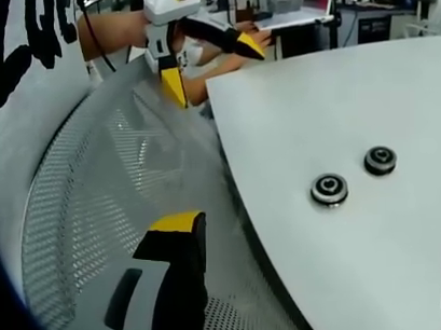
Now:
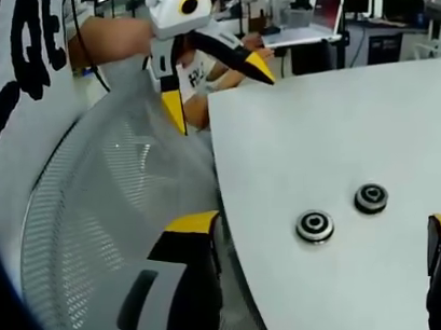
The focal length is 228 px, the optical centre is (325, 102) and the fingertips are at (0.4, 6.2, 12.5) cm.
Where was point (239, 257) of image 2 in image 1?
[255, 228]
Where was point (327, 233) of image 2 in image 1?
[342, 196]
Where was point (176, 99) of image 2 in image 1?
[175, 75]
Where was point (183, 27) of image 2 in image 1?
[178, 13]
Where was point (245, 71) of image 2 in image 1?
[239, 51]
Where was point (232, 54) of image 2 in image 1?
[223, 35]
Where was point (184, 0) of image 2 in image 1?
out of view
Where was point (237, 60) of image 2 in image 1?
[229, 41]
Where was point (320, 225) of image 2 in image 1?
[335, 188]
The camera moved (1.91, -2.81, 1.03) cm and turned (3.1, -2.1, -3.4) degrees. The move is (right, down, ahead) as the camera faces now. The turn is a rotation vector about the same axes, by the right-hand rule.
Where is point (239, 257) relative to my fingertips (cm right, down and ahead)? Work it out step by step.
Match in image 1: (255, 228)
Lens distortion: too large to triangulate
Estimated depth ≈ 19.8 cm
Right of the camera ≈ -9.5 cm
Down from the camera ≈ 17.1 cm
From the fingertips = (right, down, depth) − fingertips = (-9.5, 17.1, 19.8) − (0.4, 6.2, 12.5) = (-9.9, 10.9, 7.3) cm
Is that point where the fingertips would close? no
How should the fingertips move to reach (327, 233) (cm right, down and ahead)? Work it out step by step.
Match in image 1: (342, 196)
Lens distortion: too large to triangulate
Estimated depth ≈ 22.3 cm
Right of the camera ≈ 0.2 cm
Down from the camera ≈ 14.5 cm
From the fingertips = (right, down, depth) − fingertips = (0.2, 14.5, 22.3) − (0.4, 6.2, 12.5) = (-0.2, 8.3, 9.8) cm
Is that point where the fingertips would close? no
